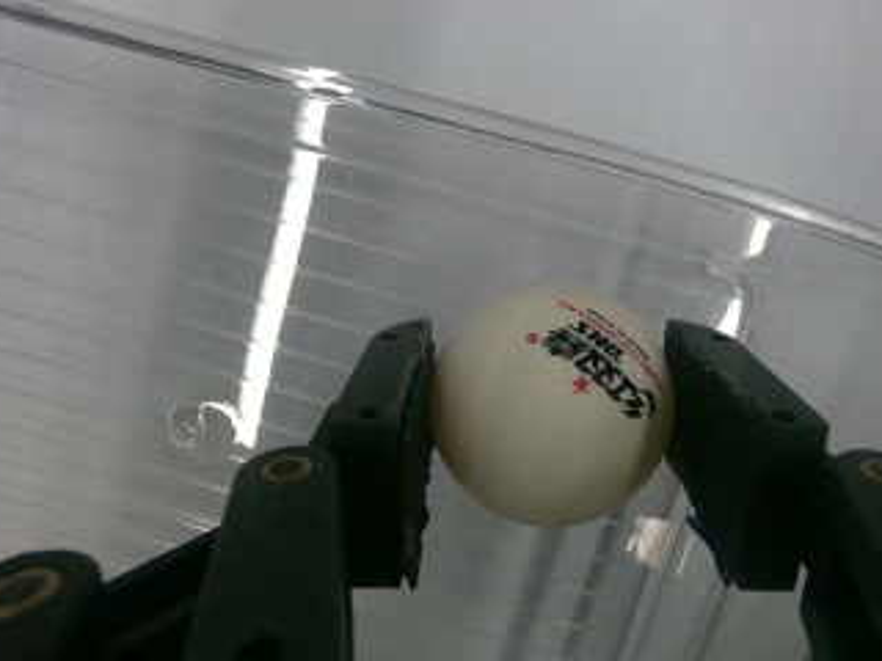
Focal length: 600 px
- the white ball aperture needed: 3.2 cm
